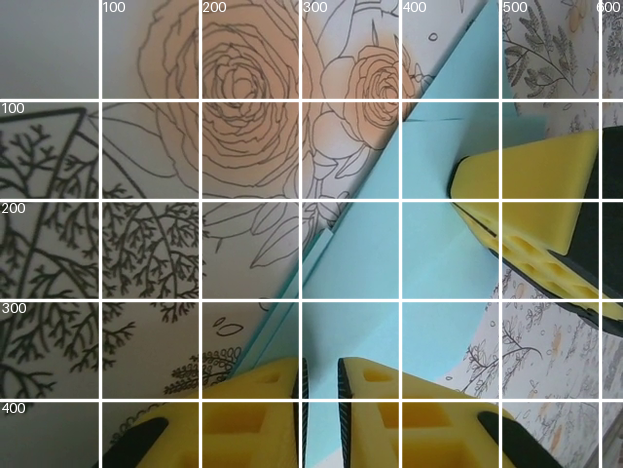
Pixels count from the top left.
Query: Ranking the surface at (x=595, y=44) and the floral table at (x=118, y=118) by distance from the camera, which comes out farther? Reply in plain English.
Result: The surface at (x=595, y=44) is more distant.
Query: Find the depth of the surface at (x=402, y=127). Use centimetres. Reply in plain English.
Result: Maybe 10.7 cm.
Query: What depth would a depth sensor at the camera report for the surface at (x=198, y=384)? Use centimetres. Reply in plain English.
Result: 8.0 cm from the camera.
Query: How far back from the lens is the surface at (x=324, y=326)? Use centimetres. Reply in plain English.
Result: The camera is 10.1 cm from the surface at (x=324, y=326).
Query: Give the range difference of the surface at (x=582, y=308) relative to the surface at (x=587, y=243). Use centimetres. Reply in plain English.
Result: Roughly 3.1 cm farther from the camera.
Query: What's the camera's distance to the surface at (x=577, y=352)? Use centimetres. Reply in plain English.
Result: It's 29.5 cm away.
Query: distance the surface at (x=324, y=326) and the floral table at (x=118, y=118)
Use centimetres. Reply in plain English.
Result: They're about 6.8 cm apart.
